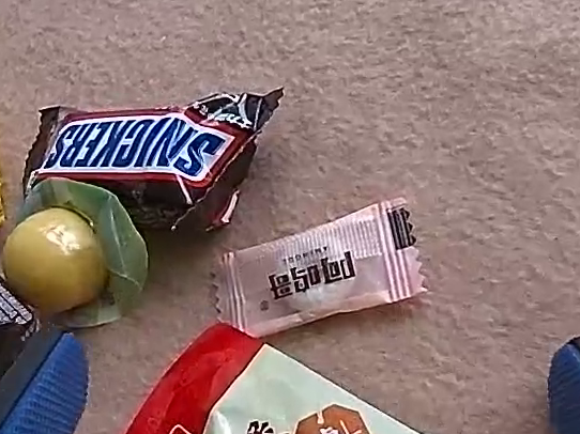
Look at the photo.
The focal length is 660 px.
Can you work out the 3D position of the round yellow sweet relative to the camera? Please use x forward, y left, z up and give the numbers in millimetres.
(152, 62, -24)
Along the camera axes (x forward, y left, z up), how far is the pale pink sachet from the camera in each direction? Give signed values in millimetres.
(138, -2, -26)
